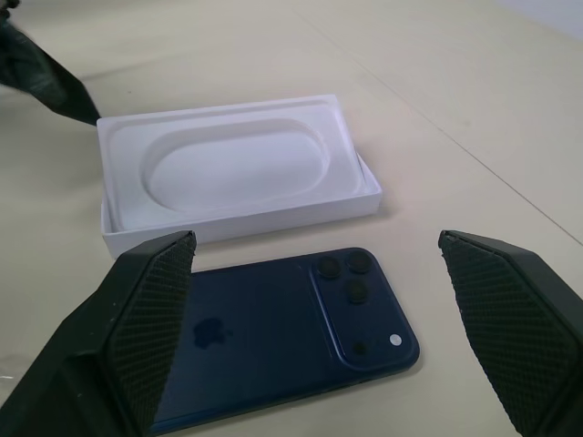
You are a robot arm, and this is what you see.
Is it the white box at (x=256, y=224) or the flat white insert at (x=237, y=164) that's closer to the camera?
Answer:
white box
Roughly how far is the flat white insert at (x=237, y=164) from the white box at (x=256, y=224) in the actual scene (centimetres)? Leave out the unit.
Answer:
5.8
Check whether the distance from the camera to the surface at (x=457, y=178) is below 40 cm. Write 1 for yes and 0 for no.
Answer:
1
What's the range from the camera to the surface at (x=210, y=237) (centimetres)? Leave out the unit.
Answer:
21.7
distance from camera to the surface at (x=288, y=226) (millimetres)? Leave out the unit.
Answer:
228
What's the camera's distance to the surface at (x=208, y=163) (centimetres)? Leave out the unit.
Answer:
25.5
